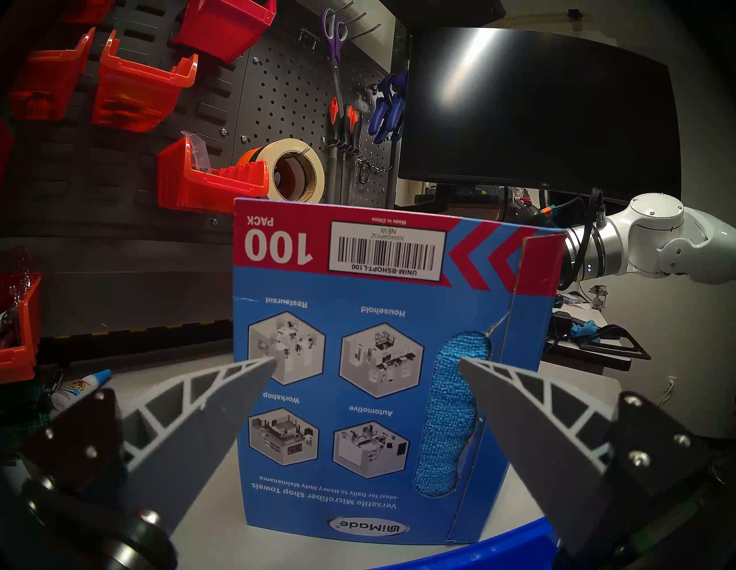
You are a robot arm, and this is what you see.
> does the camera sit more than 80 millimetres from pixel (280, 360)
Yep.
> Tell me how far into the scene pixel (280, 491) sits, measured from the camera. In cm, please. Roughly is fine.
17 centimetres.
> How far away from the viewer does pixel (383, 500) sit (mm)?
172 millimetres.
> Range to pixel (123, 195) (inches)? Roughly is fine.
13 inches.
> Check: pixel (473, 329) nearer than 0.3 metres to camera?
Yep.
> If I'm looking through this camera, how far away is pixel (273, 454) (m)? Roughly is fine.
0.17 metres.
